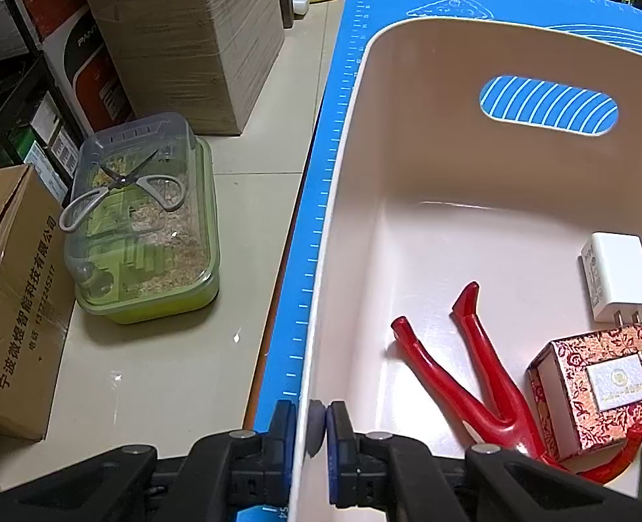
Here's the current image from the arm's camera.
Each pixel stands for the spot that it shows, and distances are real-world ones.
[INFO] distance from pixel (596, 153) to pixel (230, 231): 27 inches
[INFO] how much farther pixel (27, 299) is than pixel (400, 41): 17 inches
[INFO] true distance pixel (172, 258) to pixel (400, 41): 22 inches
[INFO] pixel (230, 231) camera depth: 34 inches
[INFO] camera-to-pixel (174, 195) distance: 28 inches
[INFO] pixel (596, 153) depth (from camera): 10 inches
[INFO] depth of pixel (172, 258): 28 inches
